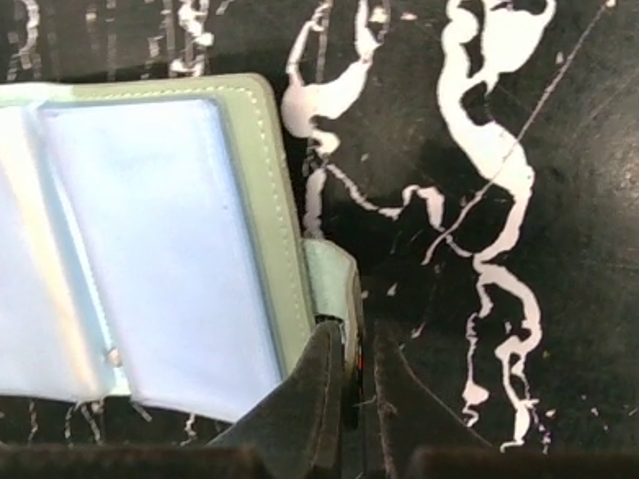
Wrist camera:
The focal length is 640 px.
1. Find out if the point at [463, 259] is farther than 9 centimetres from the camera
yep
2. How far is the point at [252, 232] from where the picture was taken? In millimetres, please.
167 millimetres
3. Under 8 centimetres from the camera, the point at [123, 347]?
nope
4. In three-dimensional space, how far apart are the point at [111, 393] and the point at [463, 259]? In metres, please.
0.122 metres
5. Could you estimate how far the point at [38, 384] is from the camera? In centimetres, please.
21.6 centimetres
